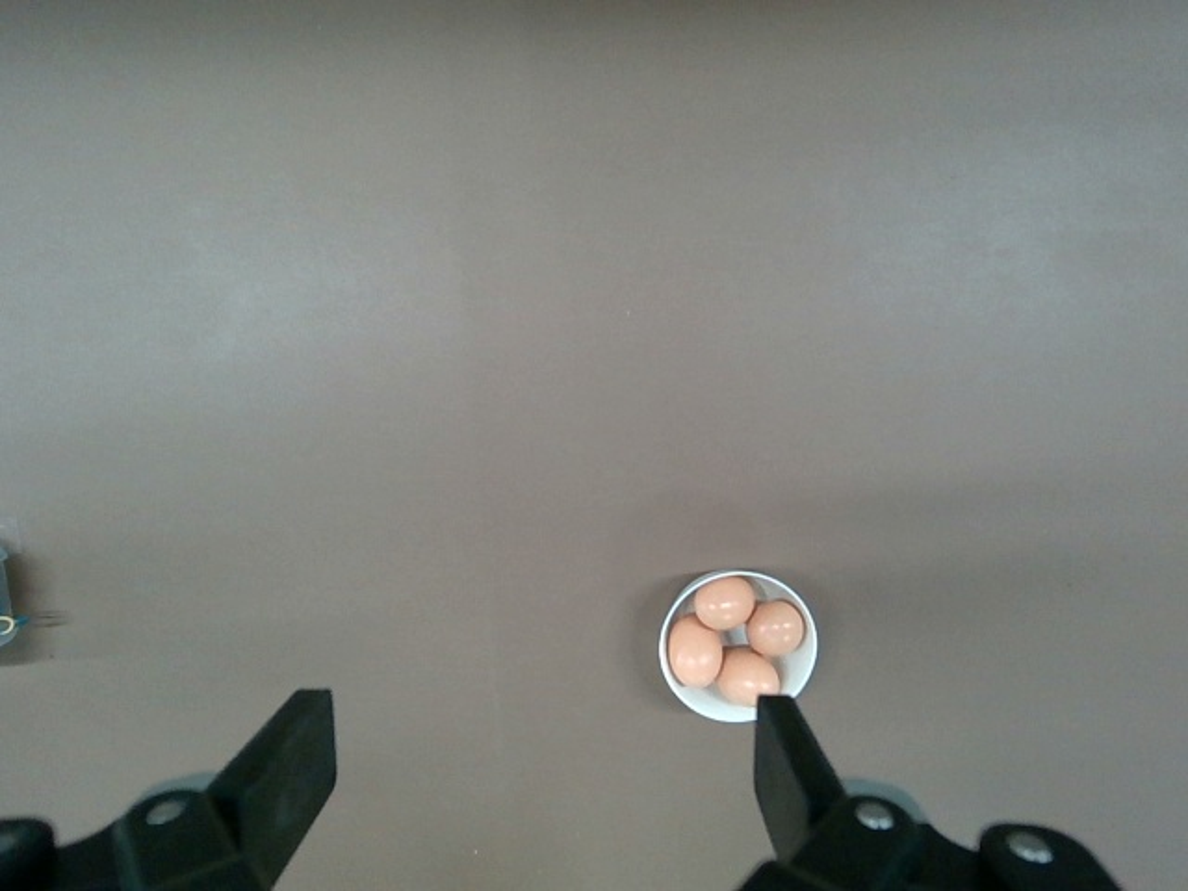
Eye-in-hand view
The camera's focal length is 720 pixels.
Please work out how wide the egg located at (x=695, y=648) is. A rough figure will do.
~40 millimeters.

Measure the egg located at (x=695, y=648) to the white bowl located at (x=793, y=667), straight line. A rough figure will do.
~79 millimeters.

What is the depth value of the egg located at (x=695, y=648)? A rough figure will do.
~536 millimeters.

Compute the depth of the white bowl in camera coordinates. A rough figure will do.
~546 millimeters.

